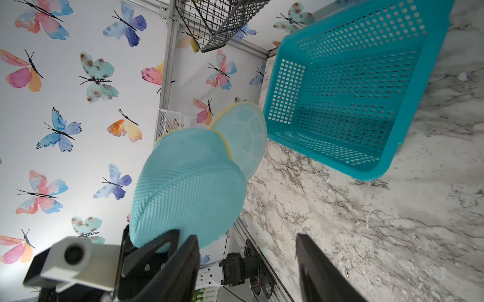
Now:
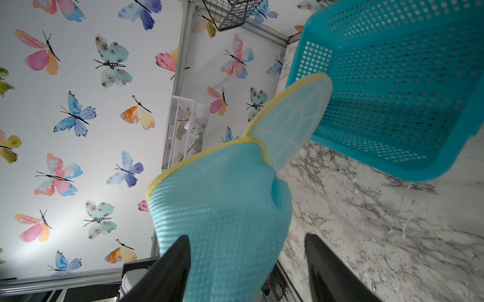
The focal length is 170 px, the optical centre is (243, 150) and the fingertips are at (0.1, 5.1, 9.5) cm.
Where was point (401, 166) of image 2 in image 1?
[355, 169]
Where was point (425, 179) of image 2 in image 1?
[373, 178]
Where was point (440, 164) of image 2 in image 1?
[382, 166]
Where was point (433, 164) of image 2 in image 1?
[378, 165]
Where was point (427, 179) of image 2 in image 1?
[374, 178]
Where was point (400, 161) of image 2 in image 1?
[357, 164]
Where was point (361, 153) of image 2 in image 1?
[327, 157]
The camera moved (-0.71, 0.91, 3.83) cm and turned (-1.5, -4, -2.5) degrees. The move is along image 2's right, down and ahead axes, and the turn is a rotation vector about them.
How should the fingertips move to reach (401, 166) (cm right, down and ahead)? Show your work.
In image 1: (355, 169)
Lens distortion: small
Without the rotation = (355, 169) rotated by (1.5, 4, 2.5) degrees = (372, 171)
Shift in x = 372 - 401 = -29 px
Pixels from centre = 372 - 243 = 129 px
Depth = (focal length · move right - pixels from centre · move ahead) / shift = (170 · (-0.71) - 129 · 3.83) / (-29) = (-120.7 - 494.07) / (-29) = -614.77 / (-29) = 21.2 cm
Right of the camera = (x - centre x) · depth / focal length = (401 - 243) · 21.2 / 170 = 19.7 cm
Down from the camera = (y - centre y) · depth / focal length = (166 - 150) · 21.2 / 170 = 2.0 cm
Offset = (right, down, depth) - fingertips = (19.7, 2.0, 21.2) - (0.1, 5.1, 9.5) = (19.6, -3.1, 11.7) cm
Would closing now pinch that exact spot? no
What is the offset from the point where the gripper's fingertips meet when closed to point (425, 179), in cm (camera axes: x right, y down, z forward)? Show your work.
In image 1: (373, 178)
Lens distortion: small
Without the rotation = (373, 178) rotated by (1.5, 4, 2.5) degrees = (391, 181)
Shift in x = 391 - 425 = -34 px
Pixels from centre = 391 - 243 = 148 px
Depth = (focal length · move right - pixels from centre · move ahead) / shift = (170 · (-0.71) - 148 · 3.83) / (-34) = (-120.7 - 566.84) / (-34) = -687.54 / (-34) = 20.2 cm
Right of the camera ≈ 21.9 cm
Down from the camera ≈ 3.3 cm
Offset = (right, down, depth) - fingertips = (21.9, 3.3, 20.2) - (0.1, 5.1, 9.5) = (21.8, -1.8, 10.7) cm
Would closing now pinch that exact spot? no
